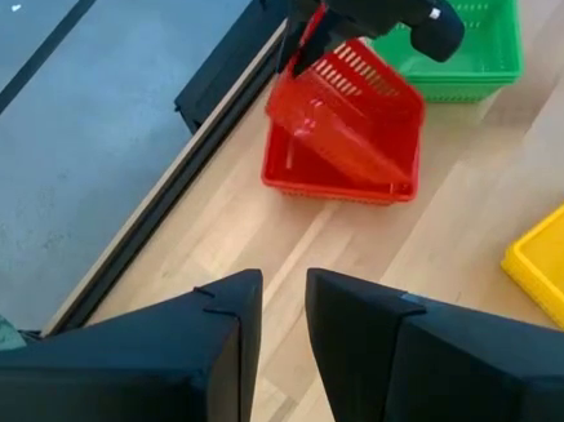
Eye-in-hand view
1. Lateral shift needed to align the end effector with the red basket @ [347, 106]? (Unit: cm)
About 9.7 centimetres to the right, I think.
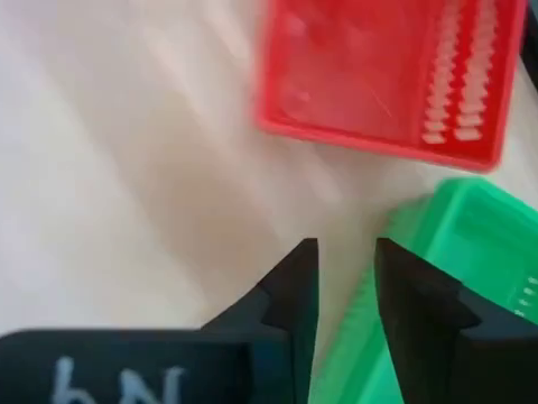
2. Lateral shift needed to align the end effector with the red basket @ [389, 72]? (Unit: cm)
About 3.6 centimetres to the right, I think.
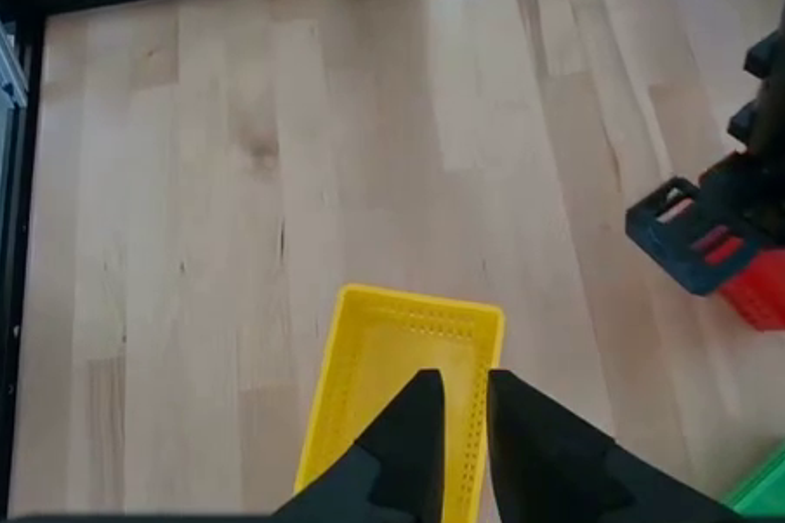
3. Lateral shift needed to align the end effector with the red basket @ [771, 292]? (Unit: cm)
About 24.4 centimetres to the right, I think.
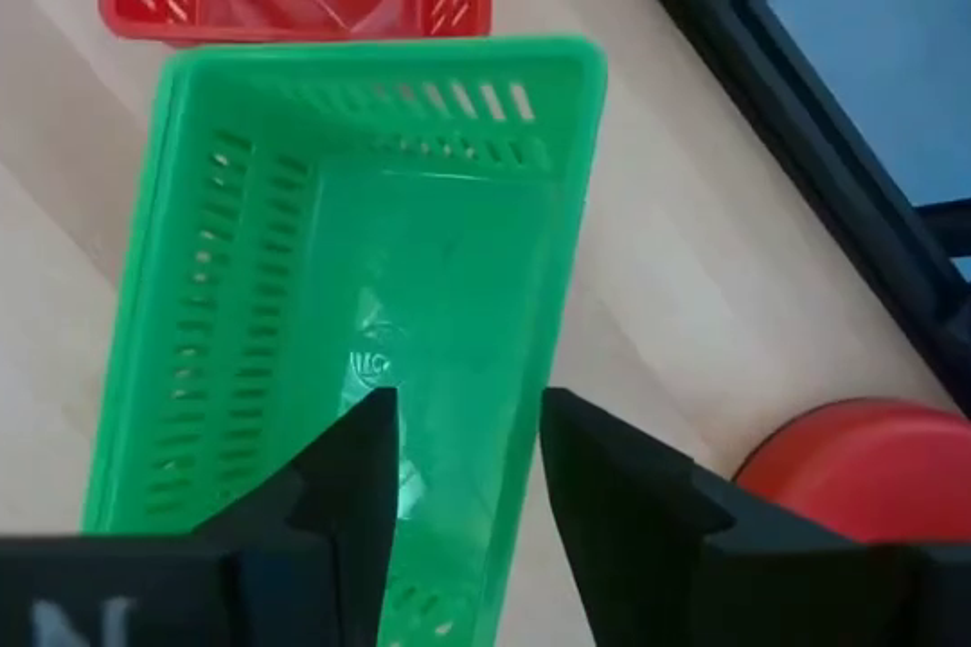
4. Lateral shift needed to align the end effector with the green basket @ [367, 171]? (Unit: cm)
About 2.4 centimetres to the left, I think.
